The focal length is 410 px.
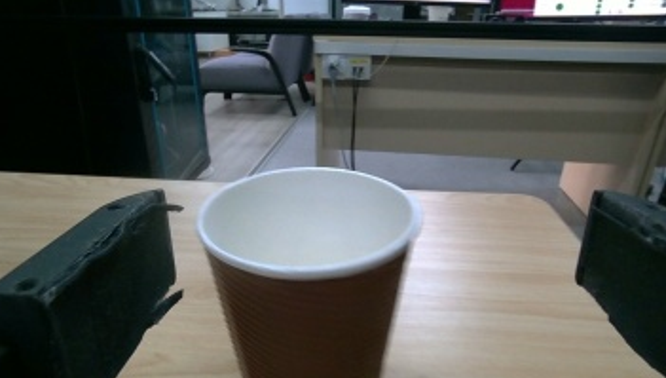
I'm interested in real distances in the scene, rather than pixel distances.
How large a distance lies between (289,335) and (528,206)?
13.69 inches

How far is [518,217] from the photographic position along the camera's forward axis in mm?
393

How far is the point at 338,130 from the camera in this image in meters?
1.541

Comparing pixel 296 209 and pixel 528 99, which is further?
pixel 528 99

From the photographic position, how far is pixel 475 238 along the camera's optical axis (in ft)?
1.181

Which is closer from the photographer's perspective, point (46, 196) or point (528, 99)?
point (46, 196)

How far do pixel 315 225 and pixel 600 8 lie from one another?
6.054ft

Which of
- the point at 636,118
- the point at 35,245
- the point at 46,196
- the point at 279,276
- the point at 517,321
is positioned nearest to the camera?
the point at 279,276

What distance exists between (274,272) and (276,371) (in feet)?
0.162

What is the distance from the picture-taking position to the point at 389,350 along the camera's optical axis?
0.801ft

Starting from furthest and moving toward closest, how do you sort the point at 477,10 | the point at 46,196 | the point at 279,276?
1. the point at 477,10
2. the point at 46,196
3. the point at 279,276

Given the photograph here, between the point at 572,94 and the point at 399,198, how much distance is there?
4.929 feet

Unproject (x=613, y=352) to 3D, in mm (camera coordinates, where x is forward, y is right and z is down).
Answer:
(242, 166, 97)

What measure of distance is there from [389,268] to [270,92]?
3.403m

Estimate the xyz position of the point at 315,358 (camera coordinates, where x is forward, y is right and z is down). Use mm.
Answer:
(149, -6, 60)

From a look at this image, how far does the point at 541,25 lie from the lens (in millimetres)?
994

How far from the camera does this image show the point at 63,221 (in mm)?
389

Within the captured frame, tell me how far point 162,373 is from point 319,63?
1.331m

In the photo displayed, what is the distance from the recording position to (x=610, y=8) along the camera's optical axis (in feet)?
5.064

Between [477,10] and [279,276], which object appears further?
[477,10]

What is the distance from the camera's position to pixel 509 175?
2210mm

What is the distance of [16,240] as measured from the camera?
0.356 m

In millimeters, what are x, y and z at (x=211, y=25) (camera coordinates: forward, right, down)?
(1064, -315, -424)
